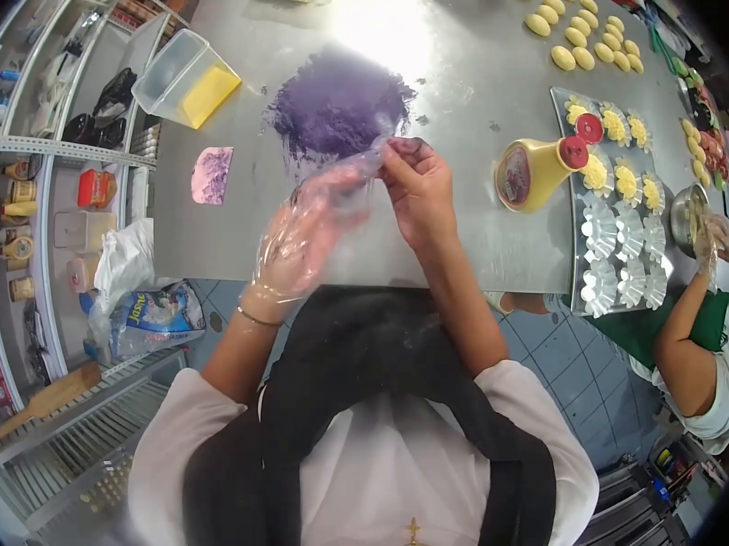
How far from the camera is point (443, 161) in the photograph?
270 mm

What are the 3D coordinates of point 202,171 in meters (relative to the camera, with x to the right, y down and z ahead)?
(-0.319, -0.208, 0.467)

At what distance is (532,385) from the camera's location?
28.2 cm

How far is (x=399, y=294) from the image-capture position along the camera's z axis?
444 millimetres

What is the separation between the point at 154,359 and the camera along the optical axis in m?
1.285

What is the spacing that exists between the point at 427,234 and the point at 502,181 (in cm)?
22.0

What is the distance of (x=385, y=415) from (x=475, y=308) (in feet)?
0.564

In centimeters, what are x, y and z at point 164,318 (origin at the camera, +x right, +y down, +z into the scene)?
(-106.6, 24.1, 120.9)

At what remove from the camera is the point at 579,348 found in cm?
132.8

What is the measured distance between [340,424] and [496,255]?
1.233 feet

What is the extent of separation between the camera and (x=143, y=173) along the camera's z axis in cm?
116.4

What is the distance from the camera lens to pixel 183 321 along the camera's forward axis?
53.47 inches

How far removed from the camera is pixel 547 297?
2.995 ft

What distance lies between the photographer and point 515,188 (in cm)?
35.1

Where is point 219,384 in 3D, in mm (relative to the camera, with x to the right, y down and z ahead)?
(-182, 142, 301)

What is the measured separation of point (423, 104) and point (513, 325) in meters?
1.269
